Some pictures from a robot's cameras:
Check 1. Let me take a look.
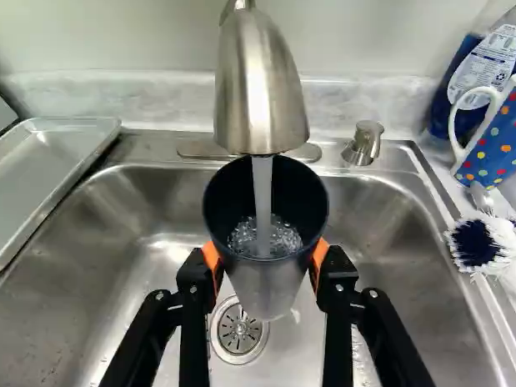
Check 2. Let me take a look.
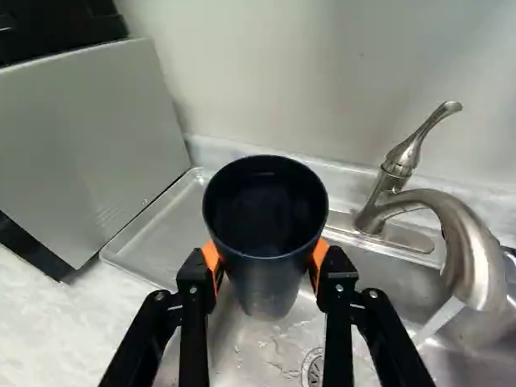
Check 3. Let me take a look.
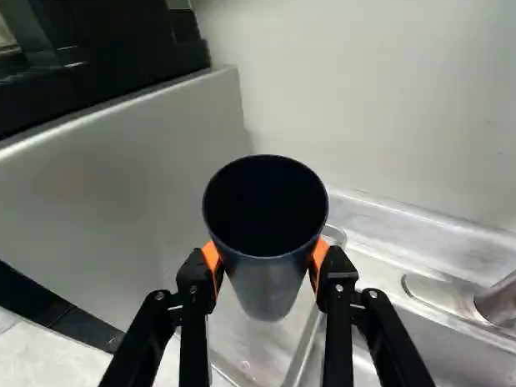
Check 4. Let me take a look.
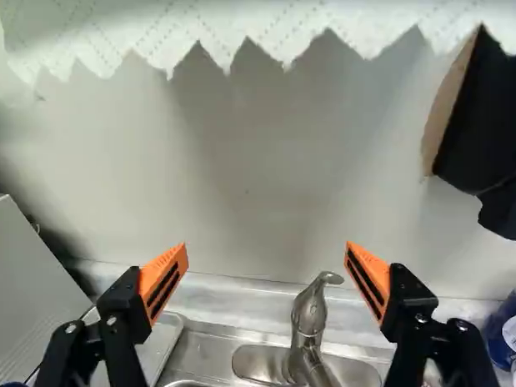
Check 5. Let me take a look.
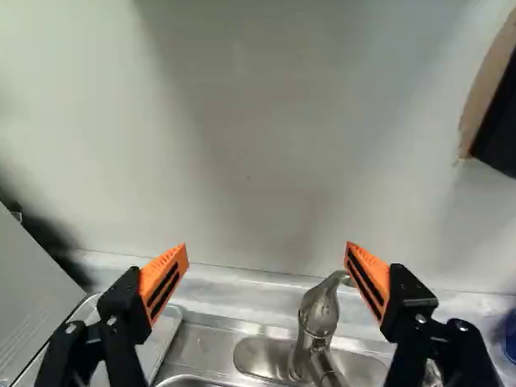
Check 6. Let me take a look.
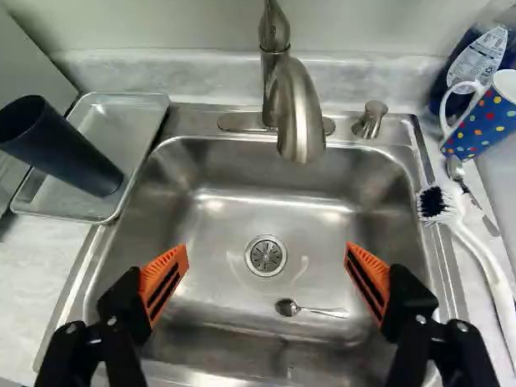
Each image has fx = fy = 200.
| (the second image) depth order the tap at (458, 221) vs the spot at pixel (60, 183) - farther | The spot at pixel (60, 183). |
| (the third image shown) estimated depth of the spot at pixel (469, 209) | 33 cm. |
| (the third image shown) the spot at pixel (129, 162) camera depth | 22 cm. |
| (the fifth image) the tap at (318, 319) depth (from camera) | 22 cm. |
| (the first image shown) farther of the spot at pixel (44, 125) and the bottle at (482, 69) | The spot at pixel (44, 125). |
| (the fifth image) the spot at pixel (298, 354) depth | 28 cm. |
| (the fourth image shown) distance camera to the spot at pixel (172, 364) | 36 cm. |
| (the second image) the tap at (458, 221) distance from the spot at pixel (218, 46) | 49 cm. |
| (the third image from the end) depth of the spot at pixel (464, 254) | 30 cm. |
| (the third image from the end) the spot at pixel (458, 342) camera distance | 9 cm. |
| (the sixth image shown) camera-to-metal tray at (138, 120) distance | 49 cm. |
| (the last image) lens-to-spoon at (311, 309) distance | 46 cm. |
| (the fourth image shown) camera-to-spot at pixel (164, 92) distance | 27 cm. |
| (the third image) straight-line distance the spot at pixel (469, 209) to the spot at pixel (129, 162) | 52 cm. |
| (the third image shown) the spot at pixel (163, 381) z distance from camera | 27 cm. |
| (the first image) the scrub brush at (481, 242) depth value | 19 cm. |
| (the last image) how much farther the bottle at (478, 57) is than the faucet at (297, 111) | 11 cm. |
